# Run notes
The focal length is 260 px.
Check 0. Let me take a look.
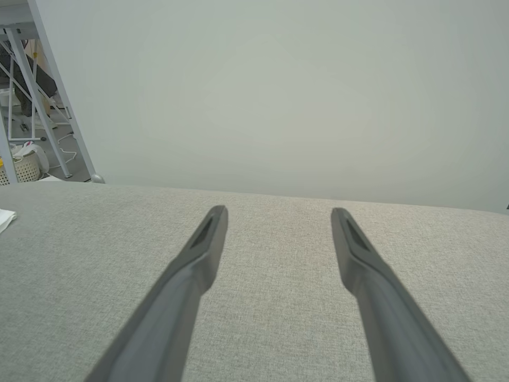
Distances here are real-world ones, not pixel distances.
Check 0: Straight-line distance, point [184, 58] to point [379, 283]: 0.60 metres.
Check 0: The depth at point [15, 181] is 1.07 metres.
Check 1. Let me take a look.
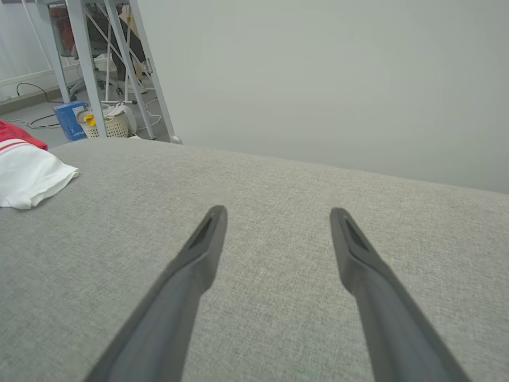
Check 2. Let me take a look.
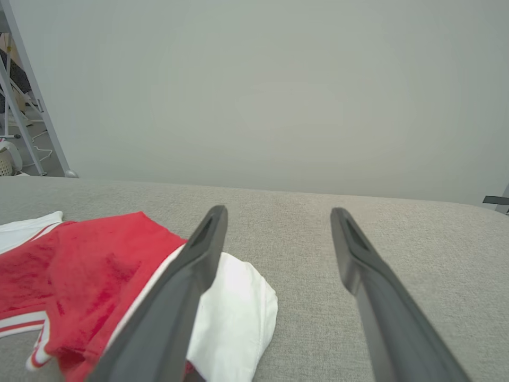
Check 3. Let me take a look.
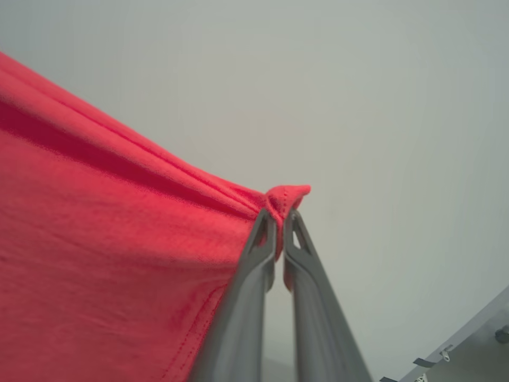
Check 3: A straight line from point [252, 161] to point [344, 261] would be 0.20 metres long.
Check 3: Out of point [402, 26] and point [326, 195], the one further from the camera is point [326, 195].
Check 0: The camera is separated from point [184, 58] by 0.55 metres.
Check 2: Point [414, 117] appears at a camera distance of 0.48 metres.
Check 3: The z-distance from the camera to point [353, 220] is 0.35 metres.
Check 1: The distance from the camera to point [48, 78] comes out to 2.39 metres.
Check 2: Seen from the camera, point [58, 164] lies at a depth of 1.38 metres.
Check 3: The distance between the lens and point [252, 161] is 0.35 metres.
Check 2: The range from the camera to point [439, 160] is 0.51 metres.
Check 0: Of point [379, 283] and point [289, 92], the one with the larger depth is point [289, 92].
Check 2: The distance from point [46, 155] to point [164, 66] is 1.35 metres.
